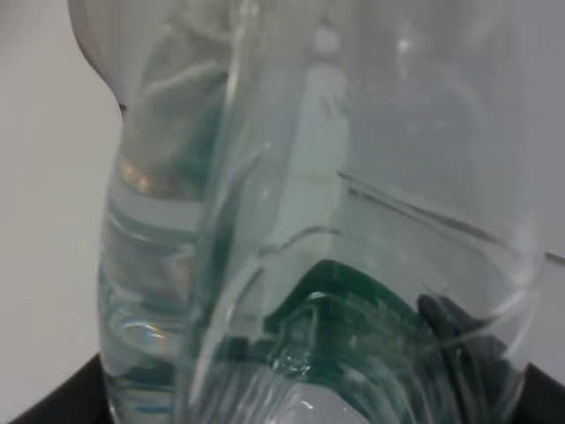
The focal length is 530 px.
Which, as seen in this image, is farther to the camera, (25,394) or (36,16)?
(25,394)

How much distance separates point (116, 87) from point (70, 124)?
3.5cm

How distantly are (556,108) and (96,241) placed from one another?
23.5 cm

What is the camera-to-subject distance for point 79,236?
10.95 inches

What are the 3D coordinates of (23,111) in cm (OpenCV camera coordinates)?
(-10.3, -4.1, 21.5)

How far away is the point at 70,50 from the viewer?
0.752ft

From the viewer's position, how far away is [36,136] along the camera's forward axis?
0.742ft

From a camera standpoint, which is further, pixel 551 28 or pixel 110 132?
pixel 110 132

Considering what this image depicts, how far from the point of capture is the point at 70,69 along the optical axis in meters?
0.23

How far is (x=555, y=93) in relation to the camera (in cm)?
21.3

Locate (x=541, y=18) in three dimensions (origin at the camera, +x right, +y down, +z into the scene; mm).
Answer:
(99, -74, 203)

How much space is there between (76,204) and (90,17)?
90 mm

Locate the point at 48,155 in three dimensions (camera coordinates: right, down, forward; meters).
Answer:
(-0.102, -0.027, 0.237)

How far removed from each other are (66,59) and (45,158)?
0.04m

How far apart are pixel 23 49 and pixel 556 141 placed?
217mm

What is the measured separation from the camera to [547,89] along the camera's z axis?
8.47 inches

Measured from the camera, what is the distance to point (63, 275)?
27.7cm

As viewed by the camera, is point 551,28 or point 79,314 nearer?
point 551,28

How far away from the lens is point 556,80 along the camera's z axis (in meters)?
0.21

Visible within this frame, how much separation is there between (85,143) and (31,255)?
5.8 centimetres

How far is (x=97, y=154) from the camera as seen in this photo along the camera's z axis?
0.27m
